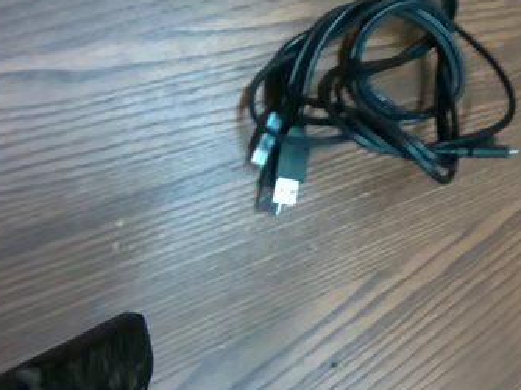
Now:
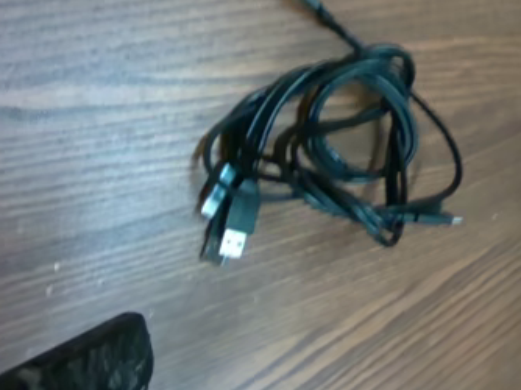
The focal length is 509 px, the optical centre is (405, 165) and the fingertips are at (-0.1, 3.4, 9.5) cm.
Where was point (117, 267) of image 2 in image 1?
[177, 221]
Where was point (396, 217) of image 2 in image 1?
[450, 152]
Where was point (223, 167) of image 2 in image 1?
[269, 116]
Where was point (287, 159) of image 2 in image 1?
[333, 103]
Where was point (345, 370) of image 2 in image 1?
[409, 314]
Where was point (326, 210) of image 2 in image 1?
[377, 150]
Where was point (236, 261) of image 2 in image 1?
[291, 210]
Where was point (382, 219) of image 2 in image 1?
[435, 154]
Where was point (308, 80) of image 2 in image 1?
[346, 20]
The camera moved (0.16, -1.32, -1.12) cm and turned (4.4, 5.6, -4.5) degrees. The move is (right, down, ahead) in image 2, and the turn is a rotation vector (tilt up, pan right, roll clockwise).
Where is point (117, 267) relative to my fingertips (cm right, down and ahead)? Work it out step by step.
Same point in image 1: (177, 221)
Lens distortion: small
With the camera's turn undone = (177, 221) rotated by (-4.4, -5.6, 4.5) degrees = (106, 244)
Parallax in y = 244 - 267 = -23 px
Pixels from centre = 244 - 165 = 79 px
Depth = (focal length * move down - pixels from centre * move ahead) / parallax = (509 * (-1.32) - 79 * (-1.12)) / (-23) = (-671.88 - (-88.48)) / (-23) = -583.4 / (-23) = 25.4 cm
Right of the camera = (x - centre x) * depth / focal length = (117 - 405) * 25.4 / 509 = -14.4 cm
Down from the camera = (y - centre y) * depth / focal length = (267 - 165) * 25.4 / 509 = 5.1 cm
Offset = (right, down, depth) - fingertips = (-14.4, 5.1, 25.4) - (-0.1, 3.4, 9.5) = (-14.3, 1.7, 15.9) cm
Between the fingers? no
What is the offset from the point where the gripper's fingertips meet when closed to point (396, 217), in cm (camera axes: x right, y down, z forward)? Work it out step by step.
Same point in image 1: (450, 152)
Lens distortion: small
With the camera's turn undone = (450, 152) rotated by (-4.4, -5.6, 4.5) degrees = (400, 193)
Parallax in y = 193 - 217 = -24 px
Pixels from centre = 193 - 165 = 28 px
Depth = (focal length * move down - pixels from centre * move ahead) / parallax = (509 * (-1.32) - 28 * (-1.12)) / (-24) = (-671.88 - (-31.36)) / (-24) = -640.52 / (-24) = 26.7 cm
Right of the camera = (x - centre x) * depth / focal length = (396 - 405) * 26.7 / 509 = -0.5 cm
Down from the camera = (y - centre y) * depth / focal length = (217 - 165) * 26.7 / 509 = 2.7 cm
Offset = (right, down, depth) - fingertips = (-0.5, 2.7, 26.7) - (-0.1, 3.4, 9.5) = (-0.4, -0.7, 17.2) cm
Between the fingers? no
